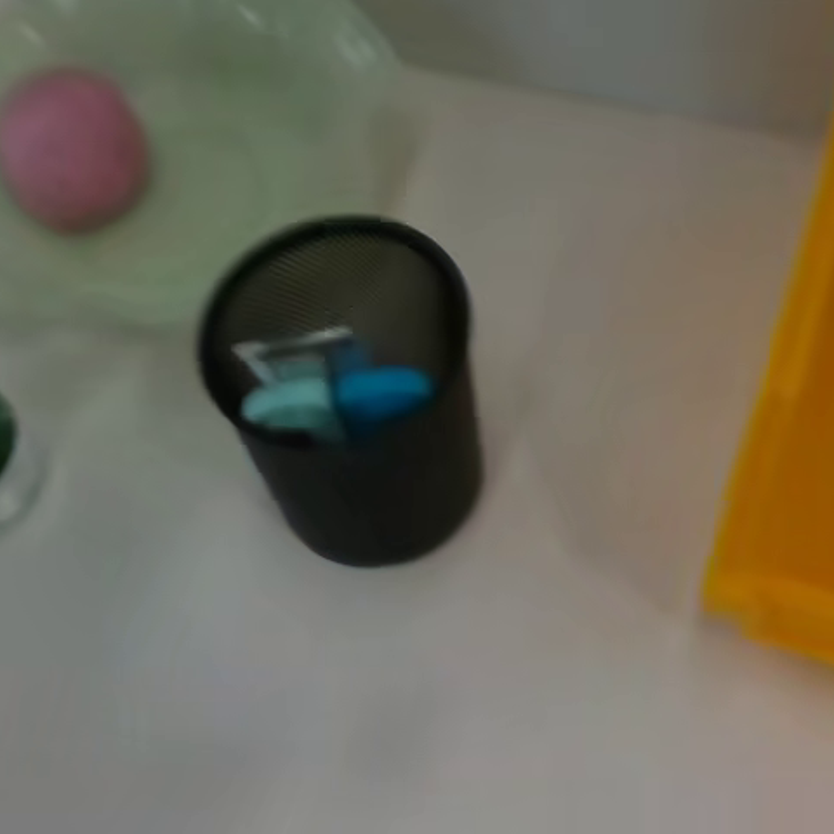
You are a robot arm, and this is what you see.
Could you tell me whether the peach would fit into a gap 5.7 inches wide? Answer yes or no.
yes

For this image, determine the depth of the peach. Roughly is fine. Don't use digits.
seventeen inches

